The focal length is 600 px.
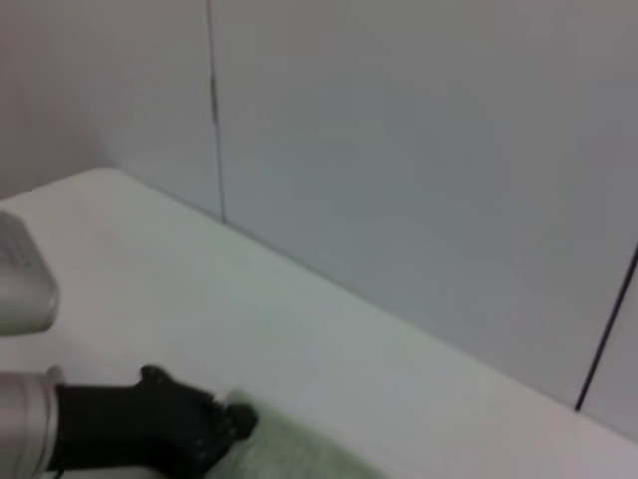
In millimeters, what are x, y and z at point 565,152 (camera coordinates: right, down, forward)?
(154, -57, 391)

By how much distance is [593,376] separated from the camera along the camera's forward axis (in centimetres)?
44.7

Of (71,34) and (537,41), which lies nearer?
(537,41)

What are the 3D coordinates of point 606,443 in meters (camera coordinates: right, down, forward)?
(0.201, 0.145, 0.438)

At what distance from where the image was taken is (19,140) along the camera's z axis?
850mm

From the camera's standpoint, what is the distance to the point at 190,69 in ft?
1.888

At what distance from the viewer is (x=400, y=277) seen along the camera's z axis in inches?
20.75

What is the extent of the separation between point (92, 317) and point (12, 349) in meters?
0.064

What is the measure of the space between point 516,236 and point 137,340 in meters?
0.311

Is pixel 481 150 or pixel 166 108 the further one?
pixel 166 108

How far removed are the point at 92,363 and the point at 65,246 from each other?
17.7cm

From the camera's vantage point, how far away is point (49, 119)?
77.7 cm

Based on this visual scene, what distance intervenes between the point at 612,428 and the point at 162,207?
48.9cm

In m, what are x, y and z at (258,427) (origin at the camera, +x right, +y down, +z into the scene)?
(-0.046, 0.129, 0.418)

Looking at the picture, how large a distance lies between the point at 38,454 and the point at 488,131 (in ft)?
1.090

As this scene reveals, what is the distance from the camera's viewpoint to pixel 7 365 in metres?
0.473

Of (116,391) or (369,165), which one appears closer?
(116,391)

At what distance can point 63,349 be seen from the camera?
489mm

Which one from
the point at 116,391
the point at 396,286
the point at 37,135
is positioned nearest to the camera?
the point at 116,391

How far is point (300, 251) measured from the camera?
0.592 m

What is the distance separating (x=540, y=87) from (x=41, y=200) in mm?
544

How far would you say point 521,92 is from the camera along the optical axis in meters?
0.392

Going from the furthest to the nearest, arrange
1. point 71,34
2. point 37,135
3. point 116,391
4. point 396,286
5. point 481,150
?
1. point 37,135
2. point 71,34
3. point 396,286
4. point 481,150
5. point 116,391
